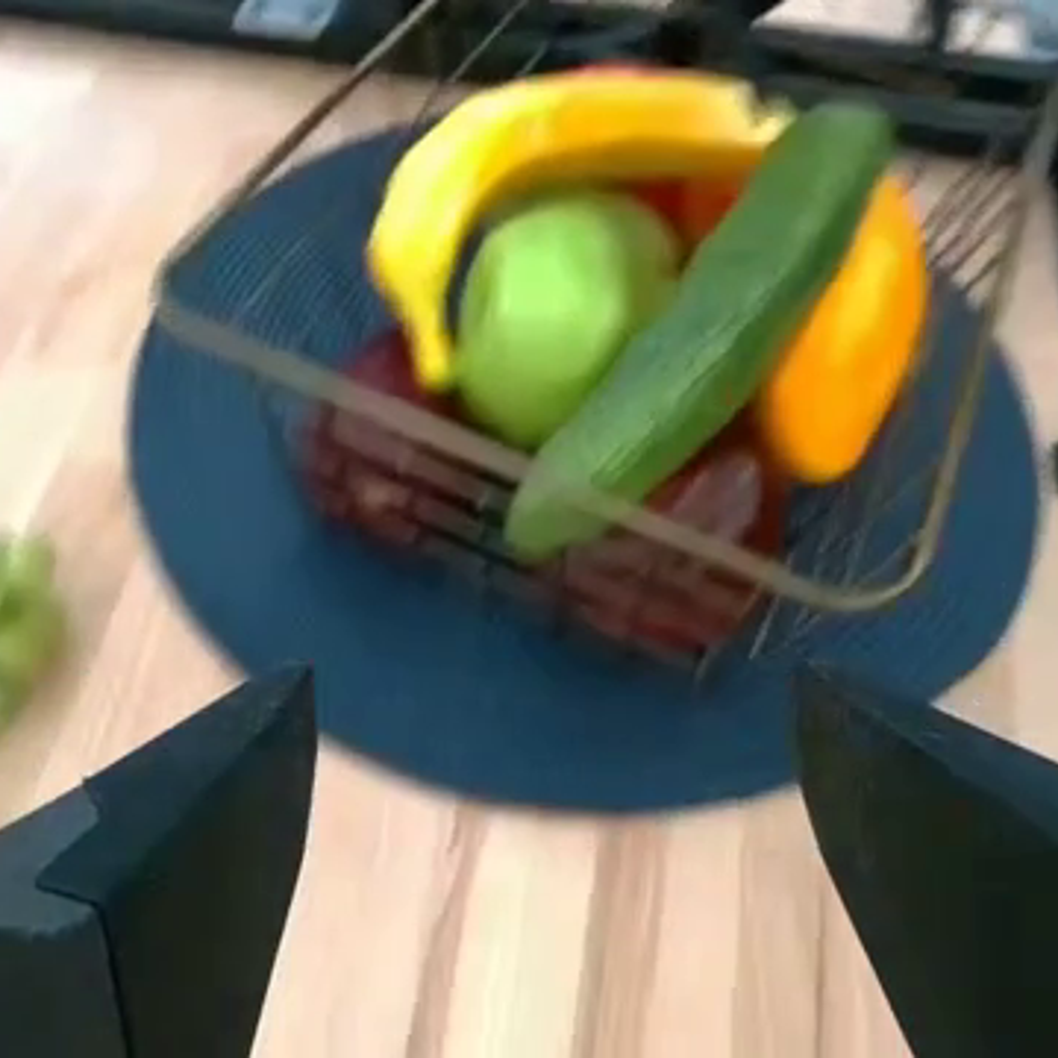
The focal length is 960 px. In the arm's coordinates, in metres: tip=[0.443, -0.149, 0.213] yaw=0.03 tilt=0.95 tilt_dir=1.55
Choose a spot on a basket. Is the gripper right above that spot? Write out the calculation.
Basket: pixel (686, 592)
Where the gripper would land: (455, 1001)
Gap right in the image ≈ 0.069 m
Gap up in the image ≈ 0.108 m
Image right, in the arm's axes = (cos(yaw), sin(yaw)) = (cos(0.03), sin(0.03)) = (1.000, 0.030)
Image up, in the arm's axes = (-sin(yaw), cos(yaw)) = (-0.030, 1.000)
Move = gap right · image right + gap up · image up = 0.069 · (1.000, 0.030) + 0.108 · (-0.030, 1.000) = (0.066, 0.110) m
New position = tip + move = (0.443, -0.149) + (0.066, 0.110) = (0.509, -0.039) m
Length of the move = √(0.066² + 0.110²) = 0.128 m
Lined up (within 0.02 m)? 0.128 ≥ 0.02, so no
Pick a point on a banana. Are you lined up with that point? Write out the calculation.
Banana: pixel (551, 130)
Where the gripper would land: (455, 1001)
Gap right in the image ≈ 0.027 m
Gap up in the image ≈ 0.258 m
Image right, in the arm's axes = (cos(yaw), sin(yaw)) = (cos(0.03), sin(0.03)) = (1.000, 0.030)
Image up, in the arm's axes = (-sin(yaw), cos(yaw)) = (-0.030, 1.000)
Move = gap right · image right + gap up · image up = 0.027 · (1.000, 0.030) + 0.258 · (-0.030, 1.000) = (0.019, 0.259) m
New position = tip + move = (0.443, -0.149) + (0.019, 0.259) = (0.462, 0.110) m
Length of the move = √(0.019² + 0.259²) = 0.260 m
Lined up (within 0.02 m)? 0.260 ≥ 0.02, so no
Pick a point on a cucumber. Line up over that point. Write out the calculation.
Cucumber: pixel (680, 383)
Where the gripper would land: (455, 1001)
Gap right in the image ≈ 0.055 m
Gap up in the image ≈ 0.138 m
Image right, in the arm's axes = (cos(yaw), sin(yaw)) = (cos(0.03), sin(0.03)) = (1.000, 0.030)
Image up, in the arm's axes = (-sin(yaw), cos(yaw)) = (-0.030, 1.000)
Move = gap right · image right + gap up · image up = 0.055 · (1.000, 0.030) + 0.138 · (-0.030, 1.000) = (0.051, 0.140) m
New position = tip + move = (0.443, -0.149) + (0.051, 0.140) = (0.494, -0.009) m
Length of the move = √(0.051² + 0.140²) = 0.149 m
Lined up already (within 0.02 m)? 0.149 ≥ 0.02, so no
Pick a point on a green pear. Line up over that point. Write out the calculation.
Green pear: pixel (577, 260)
Where the gripper would land: (455, 1001)
Gap right in the image ≈ 0.031 m
Gap up in the image ≈ 0.186 m
Image right, in the arm's axes = (cos(yaw), sin(yaw)) = (cos(0.03), sin(0.03)) = (1.000, 0.030)
Image up, in the arm's axes = (-sin(yaw), cos(yaw)) = (-0.030, 1.000)
Move = gap right · image right + gap up · image up = 0.031 · (1.000, 0.030) + 0.186 · (-0.030, 1.000) = (0.025, 0.187) m
New position = tip + move = (0.443, -0.149) + (0.025, 0.187) = (0.468, 0.038) m
Length of the move = √(0.025² + 0.187²) = 0.189 m
Lined up already (within 0.02 m)? 0.189 ≥ 0.02, so no
